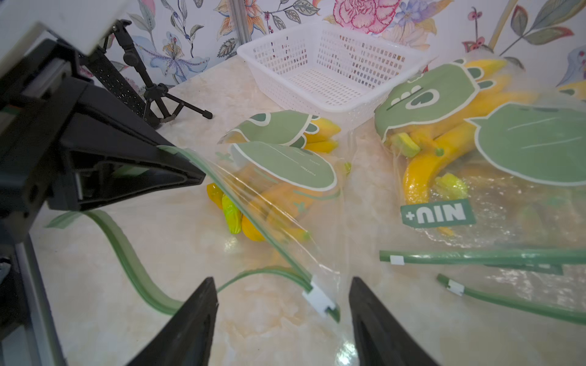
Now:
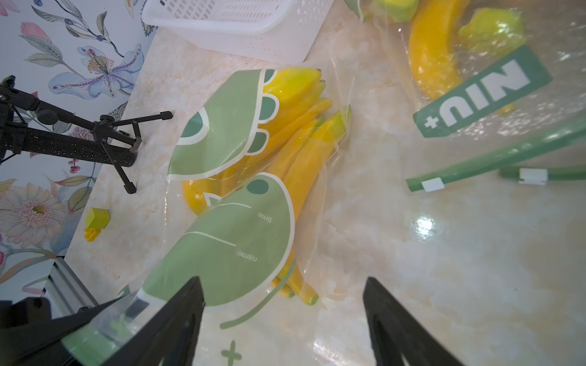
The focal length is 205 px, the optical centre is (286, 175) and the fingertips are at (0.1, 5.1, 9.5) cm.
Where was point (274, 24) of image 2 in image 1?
[333, 111]
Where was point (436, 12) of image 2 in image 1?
[426, 162]
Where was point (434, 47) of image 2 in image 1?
[421, 179]
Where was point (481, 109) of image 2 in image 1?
[439, 222]
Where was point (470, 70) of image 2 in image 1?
[437, 201]
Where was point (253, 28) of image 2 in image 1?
[319, 104]
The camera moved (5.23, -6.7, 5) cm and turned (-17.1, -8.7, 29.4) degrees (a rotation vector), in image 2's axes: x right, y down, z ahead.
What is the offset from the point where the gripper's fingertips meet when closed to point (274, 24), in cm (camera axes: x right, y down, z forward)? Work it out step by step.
Same point in image 1: (333, 111)
Lens distortion: small, but non-square pixels can throw off triangulation
Estimated depth ≈ 20.6 cm
Right of the camera ≈ -1.2 cm
Down from the camera ≈ -14.1 cm
Offset = (right, down, depth) - fingertips = (-1.2, -14.1, 20.6) - (0.1, 5.1, 9.5) = (-1.3, -19.2, 11.1) cm
Between the fingers? no
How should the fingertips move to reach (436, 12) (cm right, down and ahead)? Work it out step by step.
Same point in image 1: (426, 162)
Lens distortion: small, but non-square pixels can throw off triangulation
Estimated depth ≈ 16.8 cm
Right of the camera ≈ 12.4 cm
Down from the camera ≈ -12.4 cm
Offset = (right, down, depth) - fingertips = (12.4, -12.4, 16.8) - (0.1, 5.1, 9.5) = (12.3, -17.5, 7.3) cm
Between the fingers? no
